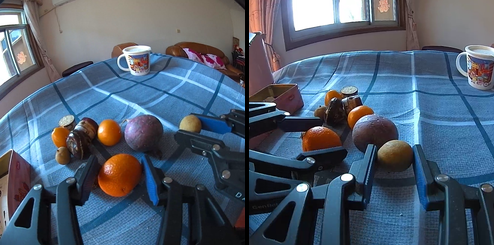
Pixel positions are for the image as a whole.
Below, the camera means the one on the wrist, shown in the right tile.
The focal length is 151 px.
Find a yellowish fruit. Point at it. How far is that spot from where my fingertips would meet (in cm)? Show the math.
Where the fingertips would meet: pixel (394, 151), depth ≈ 12.9 cm
Yellowish fruit: pixel (394, 155), depth ≈ 10.3 cm
Ahead = object depth − fingertip depth = 10.3 − 12.9 = -2.6 cm
Right of the fingertips ≈ 0.0 cm
Down from the fingertips ≈ -0.4 cm
Total distance = √(ahead² + right² + down²) = √((-2.6)² + 0.0² + (-0.4)²) = 2.6 cm
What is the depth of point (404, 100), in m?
0.285
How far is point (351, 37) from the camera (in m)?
1.453
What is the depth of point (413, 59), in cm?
42.0
